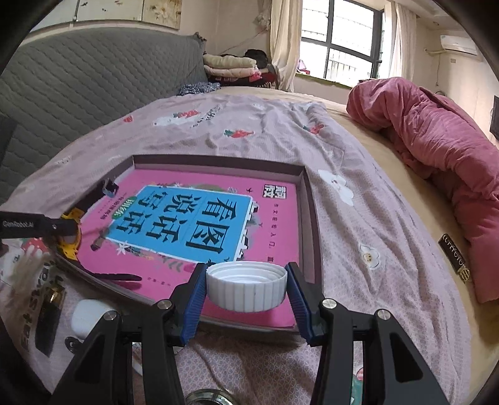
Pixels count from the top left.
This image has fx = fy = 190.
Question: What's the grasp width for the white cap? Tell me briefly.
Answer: 1.7 inches wide.

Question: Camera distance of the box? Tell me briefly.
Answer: Maybe 8.3 inches.

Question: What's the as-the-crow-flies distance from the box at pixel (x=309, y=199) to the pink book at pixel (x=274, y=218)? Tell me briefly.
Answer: I get 1.8 inches.

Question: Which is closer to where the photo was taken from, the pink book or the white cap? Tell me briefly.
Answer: Should be the white cap.

